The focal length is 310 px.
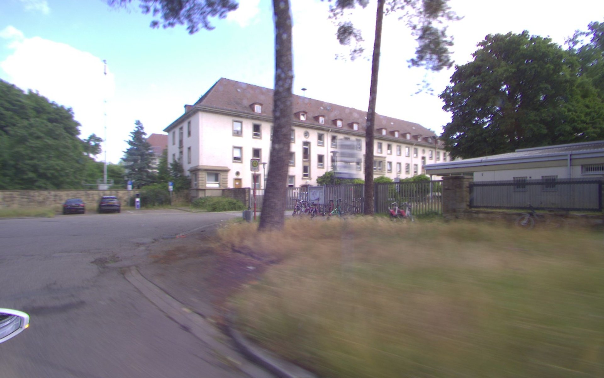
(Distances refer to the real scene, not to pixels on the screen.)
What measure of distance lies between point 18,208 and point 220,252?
28.1 m

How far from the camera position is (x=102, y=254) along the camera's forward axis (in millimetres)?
9046

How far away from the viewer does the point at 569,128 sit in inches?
1030

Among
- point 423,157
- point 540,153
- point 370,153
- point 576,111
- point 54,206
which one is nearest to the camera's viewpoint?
point 370,153

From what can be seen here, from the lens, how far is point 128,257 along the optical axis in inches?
339

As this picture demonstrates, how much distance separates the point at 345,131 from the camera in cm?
5388

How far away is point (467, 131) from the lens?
105 feet

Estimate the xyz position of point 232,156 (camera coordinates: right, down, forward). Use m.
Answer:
(-9.57, -5.01, 41.95)

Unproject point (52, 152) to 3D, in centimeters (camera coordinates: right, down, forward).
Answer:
(-3353, -539, 4144)

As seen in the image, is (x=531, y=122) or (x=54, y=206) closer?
(x=531, y=122)

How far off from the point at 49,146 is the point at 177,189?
2711 centimetres

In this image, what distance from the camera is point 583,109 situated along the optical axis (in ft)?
89.9

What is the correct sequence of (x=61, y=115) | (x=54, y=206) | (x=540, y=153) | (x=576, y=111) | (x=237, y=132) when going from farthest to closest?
(x=61, y=115)
(x=237, y=132)
(x=54, y=206)
(x=576, y=111)
(x=540, y=153)

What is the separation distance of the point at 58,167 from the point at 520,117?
54205 mm

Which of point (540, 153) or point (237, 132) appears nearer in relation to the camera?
point (540, 153)

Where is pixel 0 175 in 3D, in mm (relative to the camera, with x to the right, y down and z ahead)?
(-35883, -2219, 36739)

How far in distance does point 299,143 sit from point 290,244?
1667 inches

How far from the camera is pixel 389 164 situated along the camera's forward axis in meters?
62.3

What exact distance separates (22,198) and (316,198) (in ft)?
102

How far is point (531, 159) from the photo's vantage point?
66.6ft

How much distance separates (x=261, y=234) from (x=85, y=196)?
117 ft

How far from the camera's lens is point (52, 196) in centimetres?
3323

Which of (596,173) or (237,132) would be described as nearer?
(596,173)
